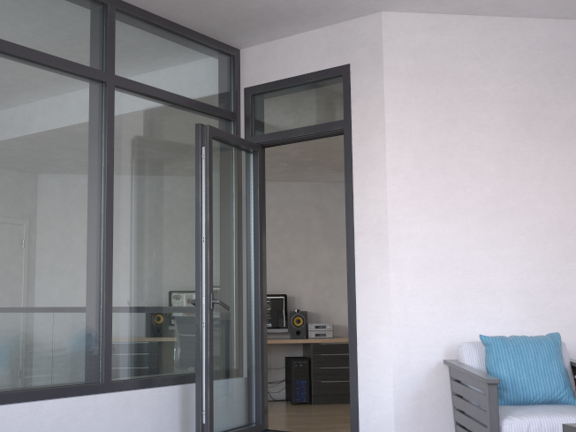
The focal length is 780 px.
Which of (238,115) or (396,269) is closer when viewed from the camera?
(396,269)

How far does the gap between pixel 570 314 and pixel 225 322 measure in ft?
7.31

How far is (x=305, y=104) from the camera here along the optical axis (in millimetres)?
5471

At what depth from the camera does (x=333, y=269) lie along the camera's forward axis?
9.84 meters

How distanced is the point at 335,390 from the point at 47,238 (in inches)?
215

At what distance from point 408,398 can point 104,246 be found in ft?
6.81

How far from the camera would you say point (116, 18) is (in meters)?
4.86

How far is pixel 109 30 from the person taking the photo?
4771 millimetres

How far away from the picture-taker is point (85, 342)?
4.44 metres

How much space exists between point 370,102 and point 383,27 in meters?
0.50

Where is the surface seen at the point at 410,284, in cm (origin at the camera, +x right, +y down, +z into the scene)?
(77, 43, 495)

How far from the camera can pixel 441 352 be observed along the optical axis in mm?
4934

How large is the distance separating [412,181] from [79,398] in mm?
2421

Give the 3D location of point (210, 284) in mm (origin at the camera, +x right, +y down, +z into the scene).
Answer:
(-482, 424, 4860)

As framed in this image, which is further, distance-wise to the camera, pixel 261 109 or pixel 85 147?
pixel 261 109

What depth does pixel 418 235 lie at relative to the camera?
5.00 metres

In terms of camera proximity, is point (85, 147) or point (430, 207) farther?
point (430, 207)

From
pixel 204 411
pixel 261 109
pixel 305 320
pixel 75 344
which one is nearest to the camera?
pixel 75 344

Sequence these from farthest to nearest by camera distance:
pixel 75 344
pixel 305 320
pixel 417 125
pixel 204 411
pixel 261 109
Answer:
pixel 305 320 → pixel 261 109 → pixel 417 125 → pixel 204 411 → pixel 75 344

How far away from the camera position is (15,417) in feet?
13.0

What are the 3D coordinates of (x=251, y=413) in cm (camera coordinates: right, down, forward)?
(-25, 135, 532)

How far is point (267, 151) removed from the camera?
8032 millimetres

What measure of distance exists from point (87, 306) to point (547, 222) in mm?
2963
